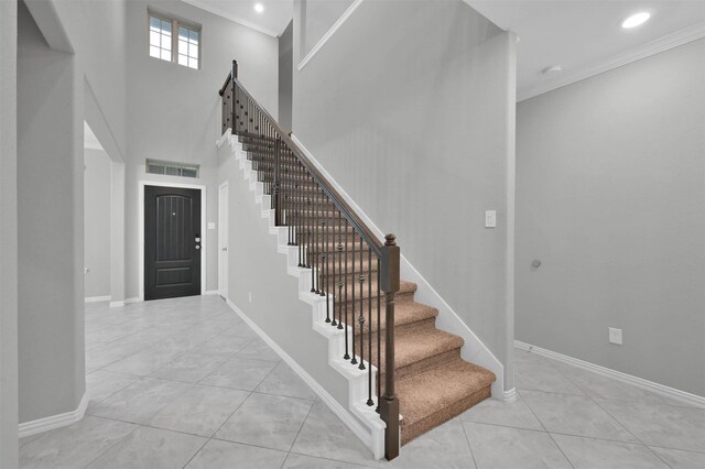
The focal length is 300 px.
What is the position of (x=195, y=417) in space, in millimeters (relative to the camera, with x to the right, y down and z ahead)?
(-1047, 1223, 2004)

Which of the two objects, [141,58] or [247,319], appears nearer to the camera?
[247,319]

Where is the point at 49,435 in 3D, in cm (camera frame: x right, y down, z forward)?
(-184, 122, 183)

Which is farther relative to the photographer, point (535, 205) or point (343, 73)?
point (343, 73)

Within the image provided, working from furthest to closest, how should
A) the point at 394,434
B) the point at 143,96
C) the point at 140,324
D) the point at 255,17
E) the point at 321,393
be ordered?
the point at 255,17, the point at 143,96, the point at 140,324, the point at 321,393, the point at 394,434

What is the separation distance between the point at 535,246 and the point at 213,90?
6221 millimetres

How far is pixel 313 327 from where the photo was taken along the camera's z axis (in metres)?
2.32

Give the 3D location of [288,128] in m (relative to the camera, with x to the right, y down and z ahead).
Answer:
(-1.60, -2.64, 7.47)

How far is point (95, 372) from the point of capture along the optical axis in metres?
2.60

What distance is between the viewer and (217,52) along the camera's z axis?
19.9 ft

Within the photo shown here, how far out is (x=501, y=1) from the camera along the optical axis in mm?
1898

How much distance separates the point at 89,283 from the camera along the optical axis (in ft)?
17.0

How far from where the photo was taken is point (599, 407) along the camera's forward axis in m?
2.14

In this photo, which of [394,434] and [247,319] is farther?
[247,319]

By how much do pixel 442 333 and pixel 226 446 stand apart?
5.90ft

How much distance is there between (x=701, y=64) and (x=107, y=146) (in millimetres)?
6245

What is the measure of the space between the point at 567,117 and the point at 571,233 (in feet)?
3.66

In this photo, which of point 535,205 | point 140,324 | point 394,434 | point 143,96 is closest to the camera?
point 394,434

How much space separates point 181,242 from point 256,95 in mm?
3543

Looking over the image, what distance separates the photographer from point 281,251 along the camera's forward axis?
2.84 metres

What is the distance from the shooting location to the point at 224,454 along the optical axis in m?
1.69

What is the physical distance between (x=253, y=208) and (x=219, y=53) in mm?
4419

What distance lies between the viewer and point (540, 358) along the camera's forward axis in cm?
298
